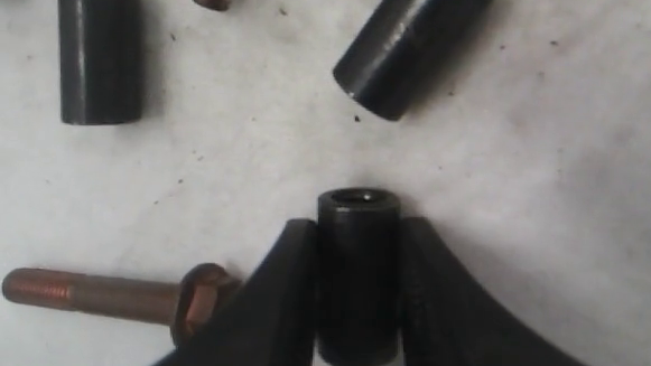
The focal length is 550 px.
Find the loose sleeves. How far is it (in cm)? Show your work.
Position in the image: (417, 27)
Edge pixels: (378, 5), (448, 56)
Size in the image = sqrt((448 - 378)^2 + (56 - 5)^2) = 87 px
Physical size ≈ 1.7 cm
Depth = focal length * physical size / size in the image = 550 * 1.7 / 87 = 10.7 cm
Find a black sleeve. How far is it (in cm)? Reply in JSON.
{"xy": [359, 292], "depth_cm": 10.7}
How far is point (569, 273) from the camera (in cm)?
11.2
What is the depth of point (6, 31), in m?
0.152
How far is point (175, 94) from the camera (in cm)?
13.7
